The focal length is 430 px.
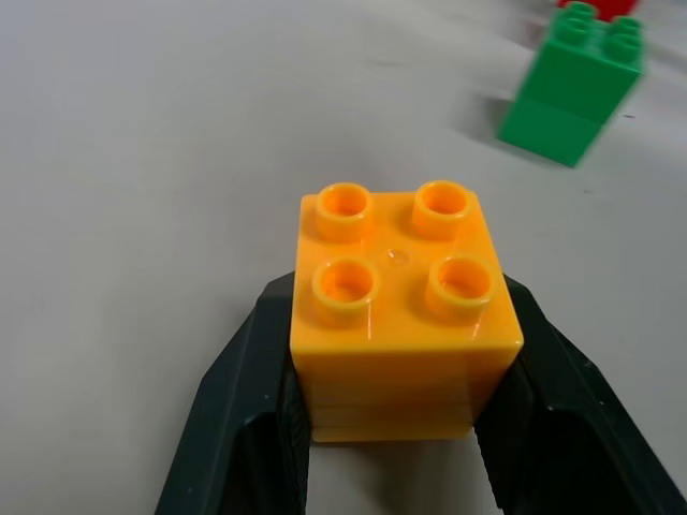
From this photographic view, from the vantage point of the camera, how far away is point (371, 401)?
0.072 meters

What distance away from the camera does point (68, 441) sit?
0.266 feet

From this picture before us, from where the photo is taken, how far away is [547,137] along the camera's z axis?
5.82 inches

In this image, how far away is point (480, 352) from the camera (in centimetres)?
6.2

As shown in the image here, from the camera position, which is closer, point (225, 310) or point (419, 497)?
point (419, 497)

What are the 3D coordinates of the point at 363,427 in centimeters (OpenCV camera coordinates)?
(0.4, 3.2, 8.0)

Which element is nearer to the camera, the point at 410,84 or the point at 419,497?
the point at 419,497

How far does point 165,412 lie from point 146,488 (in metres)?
0.014

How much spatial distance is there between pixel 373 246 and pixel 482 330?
0.90 inches

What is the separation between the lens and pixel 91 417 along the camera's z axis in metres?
0.084

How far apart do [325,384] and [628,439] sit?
4.3 centimetres

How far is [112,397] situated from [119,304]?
23mm

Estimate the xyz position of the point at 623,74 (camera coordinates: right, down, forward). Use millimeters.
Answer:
(85, -56, 127)

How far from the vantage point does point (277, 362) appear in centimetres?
6.4

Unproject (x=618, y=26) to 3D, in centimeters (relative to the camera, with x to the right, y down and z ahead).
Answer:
(8.9, -7.5, 13.5)

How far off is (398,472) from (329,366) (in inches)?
1.29

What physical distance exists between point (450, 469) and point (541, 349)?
32mm

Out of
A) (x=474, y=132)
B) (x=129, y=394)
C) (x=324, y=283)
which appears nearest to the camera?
(x=324, y=283)

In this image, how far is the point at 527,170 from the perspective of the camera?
150mm

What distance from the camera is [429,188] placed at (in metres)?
0.077

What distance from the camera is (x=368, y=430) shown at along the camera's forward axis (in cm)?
8.1

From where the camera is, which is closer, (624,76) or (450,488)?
(450,488)

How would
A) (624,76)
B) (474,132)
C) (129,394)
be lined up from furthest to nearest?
(474,132)
(624,76)
(129,394)
